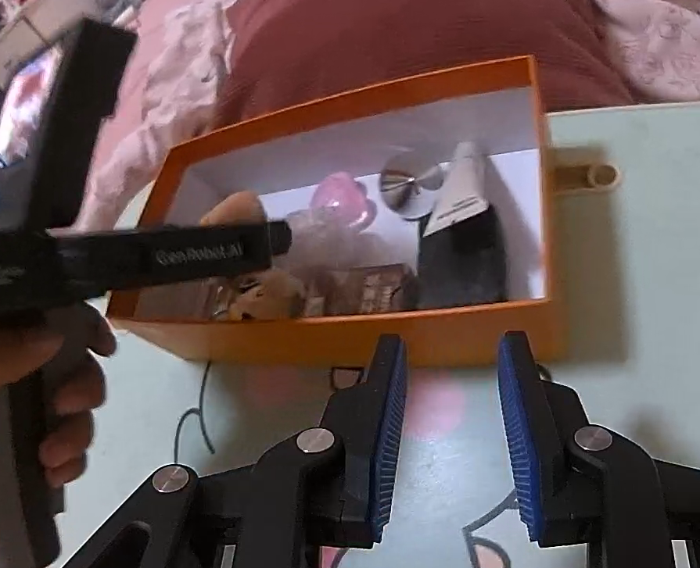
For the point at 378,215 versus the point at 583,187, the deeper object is the point at 378,215.
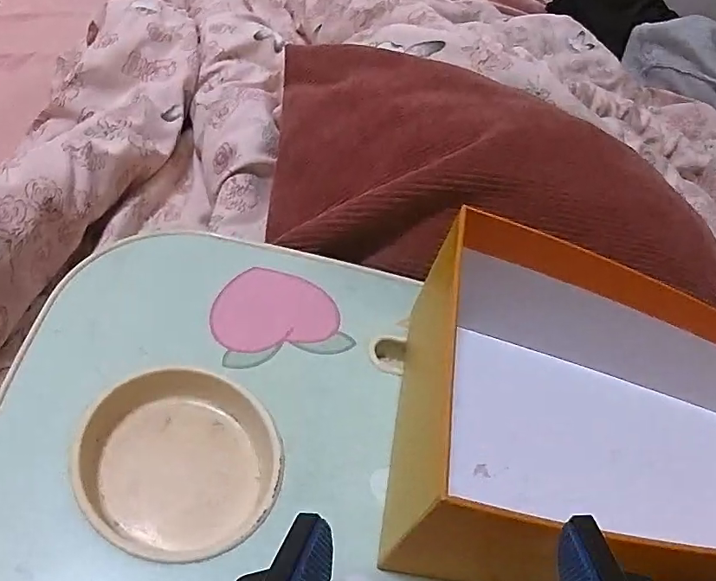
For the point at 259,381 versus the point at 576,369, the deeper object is the point at 576,369.
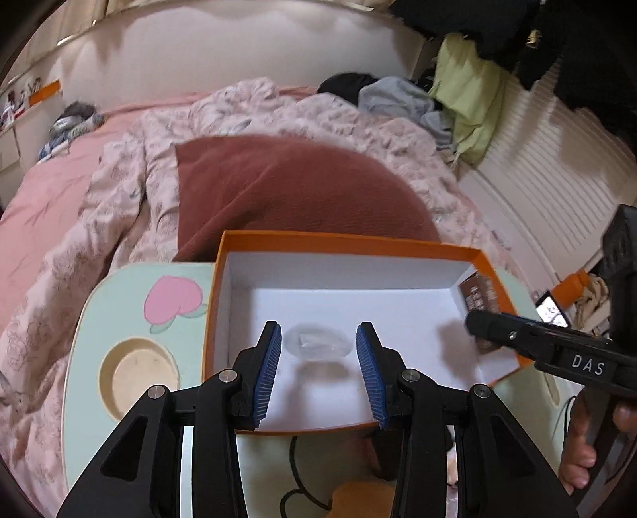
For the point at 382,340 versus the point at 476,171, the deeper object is the point at 476,171.
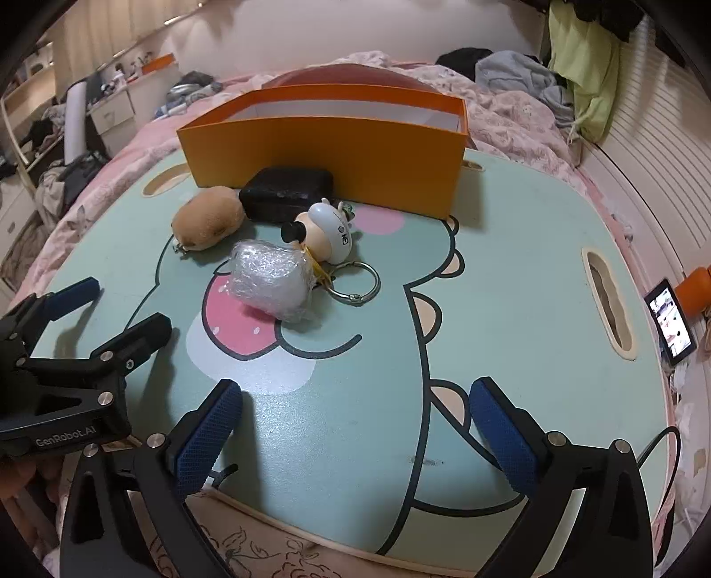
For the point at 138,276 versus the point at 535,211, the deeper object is the point at 535,211.
